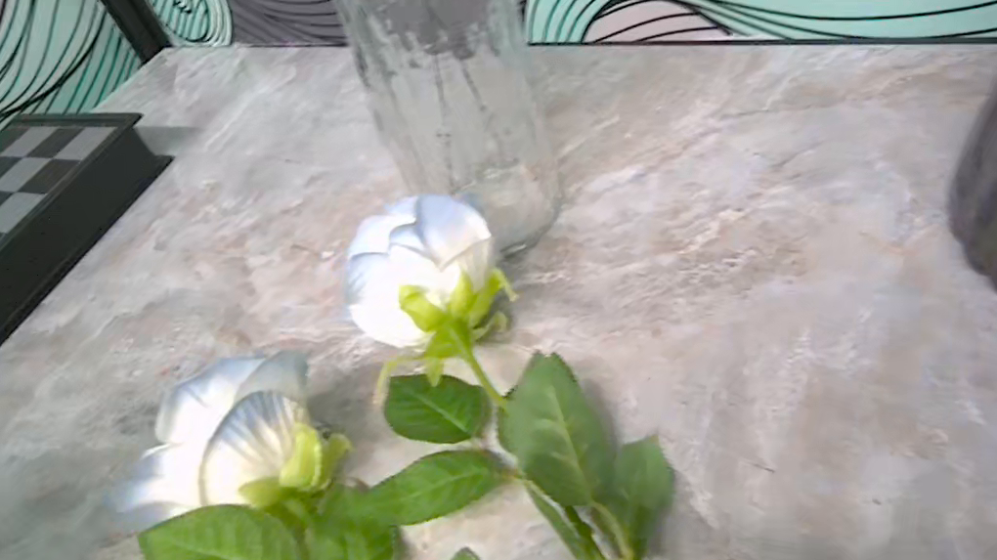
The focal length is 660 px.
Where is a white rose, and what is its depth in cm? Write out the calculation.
Pixel: (420, 244)
Opposite edges: (354, 320), (475, 209)
Size in the image = sqrt((475 - 354)**2 + (320 - 209)**2) = 164 px
Real size ~ 6.9 cm
Depth = focal length * real size / size in the image = 660 * 6.9 / 164 = 27.8 cm
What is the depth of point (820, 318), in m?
0.269
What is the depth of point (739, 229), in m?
0.307
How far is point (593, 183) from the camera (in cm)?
34.9
